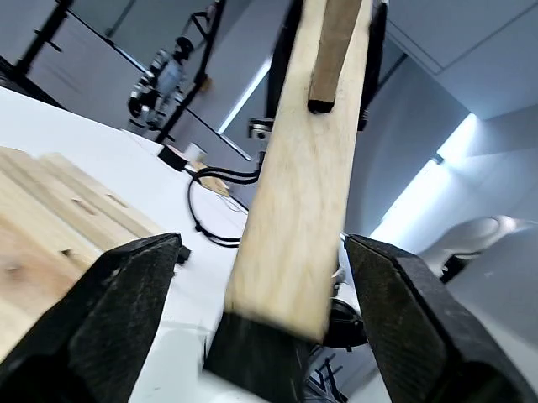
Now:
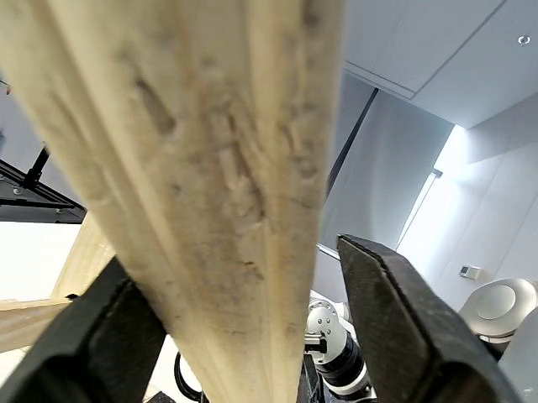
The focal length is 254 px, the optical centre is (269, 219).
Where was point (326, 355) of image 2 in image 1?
hidden
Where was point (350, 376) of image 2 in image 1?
hidden
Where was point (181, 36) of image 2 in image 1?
out of view
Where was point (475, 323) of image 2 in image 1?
[451, 250]
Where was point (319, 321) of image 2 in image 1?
hidden
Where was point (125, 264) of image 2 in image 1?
moved
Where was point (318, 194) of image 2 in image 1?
moved
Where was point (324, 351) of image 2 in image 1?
hidden
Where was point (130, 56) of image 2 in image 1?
out of view
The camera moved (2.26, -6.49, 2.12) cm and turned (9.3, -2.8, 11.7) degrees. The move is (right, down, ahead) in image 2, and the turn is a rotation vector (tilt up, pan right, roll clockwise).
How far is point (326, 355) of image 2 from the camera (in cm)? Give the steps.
In image 1: hidden, so can't triangulate
Depth by eye: about 29.2 cm
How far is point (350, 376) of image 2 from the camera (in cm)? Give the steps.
In image 1: hidden, so can't triangulate
Depth by eye: about 30.1 cm
